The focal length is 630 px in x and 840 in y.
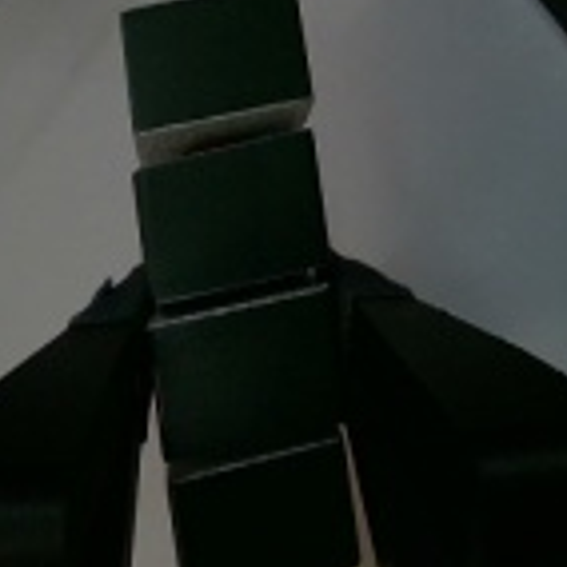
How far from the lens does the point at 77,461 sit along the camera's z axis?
7.4 centimetres

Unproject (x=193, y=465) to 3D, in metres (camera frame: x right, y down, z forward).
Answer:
(-0.016, 0.024, 0.110)

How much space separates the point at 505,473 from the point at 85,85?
0.819ft

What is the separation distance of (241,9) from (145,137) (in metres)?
0.025

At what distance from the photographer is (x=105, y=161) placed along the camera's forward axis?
27.2 centimetres

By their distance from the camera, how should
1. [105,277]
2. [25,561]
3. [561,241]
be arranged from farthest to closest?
[105,277], [561,241], [25,561]

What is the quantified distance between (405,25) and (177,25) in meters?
0.131

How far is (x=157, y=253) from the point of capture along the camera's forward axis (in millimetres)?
110

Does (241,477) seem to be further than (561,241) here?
No

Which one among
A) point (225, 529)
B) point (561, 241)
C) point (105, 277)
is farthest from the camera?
point (105, 277)

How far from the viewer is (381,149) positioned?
22.2 centimetres

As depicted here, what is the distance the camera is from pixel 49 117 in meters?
0.288

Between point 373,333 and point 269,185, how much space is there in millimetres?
27

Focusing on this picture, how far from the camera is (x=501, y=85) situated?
207mm

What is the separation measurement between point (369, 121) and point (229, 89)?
0.121 m

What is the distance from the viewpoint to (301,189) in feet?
0.379

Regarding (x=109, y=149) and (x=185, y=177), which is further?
(x=109, y=149)

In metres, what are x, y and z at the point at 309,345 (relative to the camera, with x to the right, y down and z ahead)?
(0.004, 0.008, 0.115)

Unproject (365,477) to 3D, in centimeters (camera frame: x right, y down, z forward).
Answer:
(1.5, 2.7, 12.0)

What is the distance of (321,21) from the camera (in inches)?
9.24

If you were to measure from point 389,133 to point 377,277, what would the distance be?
0.338 ft

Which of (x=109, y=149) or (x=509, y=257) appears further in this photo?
(x=109, y=149)

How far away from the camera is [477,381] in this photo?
0.298 feet
